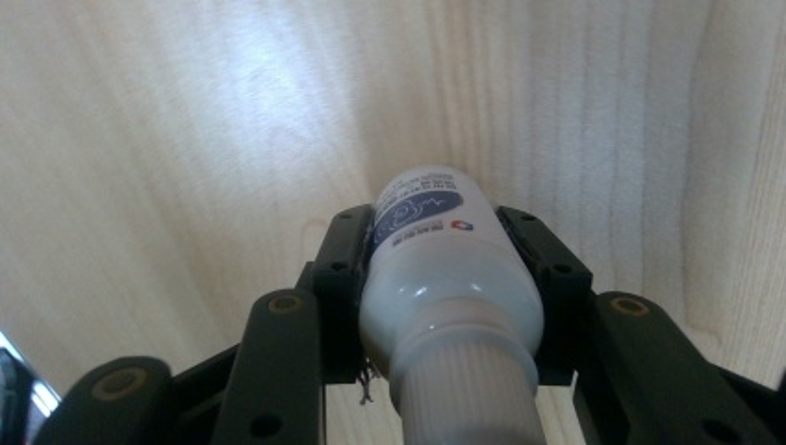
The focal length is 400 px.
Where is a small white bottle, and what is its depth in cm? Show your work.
Position in the image: (445, 279)
Opposite edges: (360, 306), (540, 304)
Apparent size = √((540 − 360)² + (306 − 304)²) = 180 px
Physical size ≈ 3.2 cm
Distance from the camera = focal length × physical size ÷ apparent size = 400 × 3.2 ÷ 180 = 7.1 cm
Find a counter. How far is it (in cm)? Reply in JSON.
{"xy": [186, 139], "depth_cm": 11.3}
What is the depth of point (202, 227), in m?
0.126
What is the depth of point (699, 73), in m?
0.105
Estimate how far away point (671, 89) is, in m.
0.107
